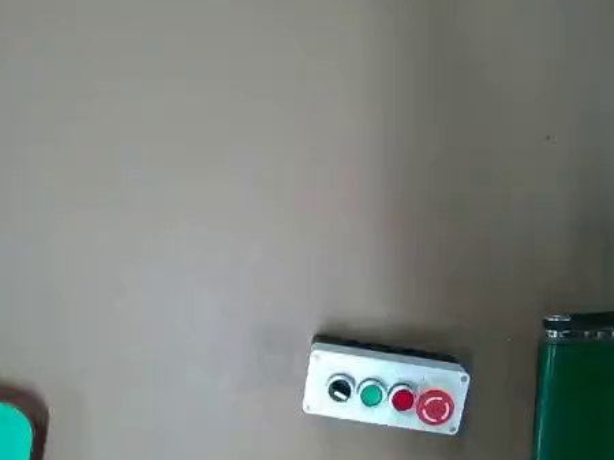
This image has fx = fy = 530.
The true width of the red button at (435, 407) is 3.8 centimeters.
A straight line from the green button at (373, 395) to the red button at (435, 407) would be 6.5 centimeters long.
